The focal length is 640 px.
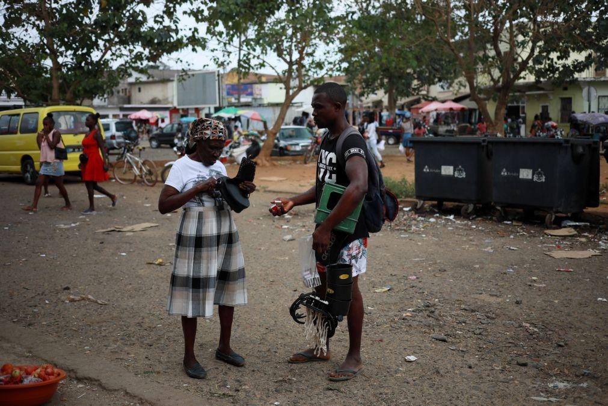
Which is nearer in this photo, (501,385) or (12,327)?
(501,385)

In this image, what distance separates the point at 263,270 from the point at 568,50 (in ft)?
41.0

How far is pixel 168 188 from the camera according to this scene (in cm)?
386

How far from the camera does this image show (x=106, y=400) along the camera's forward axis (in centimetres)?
371

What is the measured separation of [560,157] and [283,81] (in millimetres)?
13135

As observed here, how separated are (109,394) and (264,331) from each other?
1444mm

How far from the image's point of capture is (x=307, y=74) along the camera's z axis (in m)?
20.3

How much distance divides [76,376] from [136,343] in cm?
68

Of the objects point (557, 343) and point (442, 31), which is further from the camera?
point (442, 31)

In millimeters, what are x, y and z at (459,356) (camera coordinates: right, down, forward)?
(1054, 1040, 4371)

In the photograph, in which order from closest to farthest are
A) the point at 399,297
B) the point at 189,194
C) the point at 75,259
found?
the point at 189,194 → the point at 399,297 → the point at 75,259

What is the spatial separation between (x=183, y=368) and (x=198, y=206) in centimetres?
108

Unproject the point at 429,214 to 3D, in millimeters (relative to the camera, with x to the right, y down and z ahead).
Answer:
(2055, 183, 10570)

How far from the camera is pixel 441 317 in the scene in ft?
17.1

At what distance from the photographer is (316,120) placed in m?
3.92

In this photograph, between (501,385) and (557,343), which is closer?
(501,385)

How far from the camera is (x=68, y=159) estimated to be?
15242mm

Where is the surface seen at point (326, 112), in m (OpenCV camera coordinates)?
(0.14, -0.54, 3.82)

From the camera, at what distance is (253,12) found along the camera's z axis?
18.0 metres

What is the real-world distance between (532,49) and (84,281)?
13.2 meters

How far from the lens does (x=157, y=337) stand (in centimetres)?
482

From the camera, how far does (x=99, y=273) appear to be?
272 inches

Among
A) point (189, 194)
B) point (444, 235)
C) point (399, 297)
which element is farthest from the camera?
point (444, 235)
